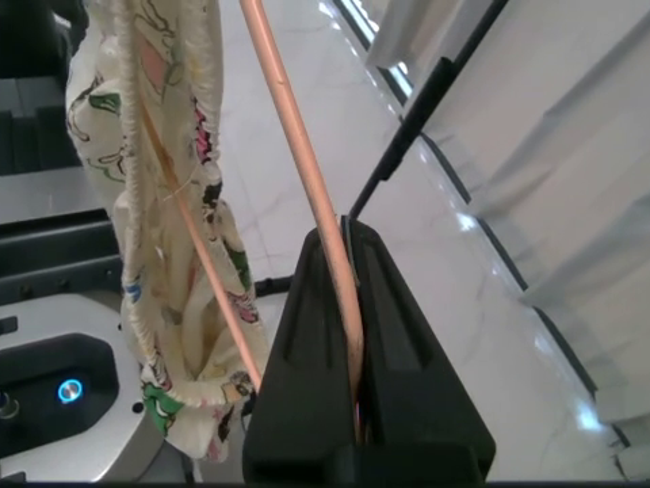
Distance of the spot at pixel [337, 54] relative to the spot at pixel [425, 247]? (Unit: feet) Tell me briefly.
approx 3.8 feet
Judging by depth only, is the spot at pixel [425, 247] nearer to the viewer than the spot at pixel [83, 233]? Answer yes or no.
no
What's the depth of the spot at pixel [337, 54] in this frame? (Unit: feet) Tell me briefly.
Maybe 7.3 feet.
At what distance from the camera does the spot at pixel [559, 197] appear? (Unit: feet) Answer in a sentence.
The camera is 5.0 feet from the spot at pixel [559, 197].
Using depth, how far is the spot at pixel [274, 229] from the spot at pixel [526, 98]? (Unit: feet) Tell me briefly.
Roughly 3.3 feet in a straight line.
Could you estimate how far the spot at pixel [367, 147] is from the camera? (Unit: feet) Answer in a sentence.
The spot at pixel [367, 147] sits about 6.0 feet away.
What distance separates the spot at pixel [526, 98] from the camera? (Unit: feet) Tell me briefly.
5.2 feet, roughly.
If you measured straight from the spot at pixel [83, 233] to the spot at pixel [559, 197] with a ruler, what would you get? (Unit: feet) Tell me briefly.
5.0 feet
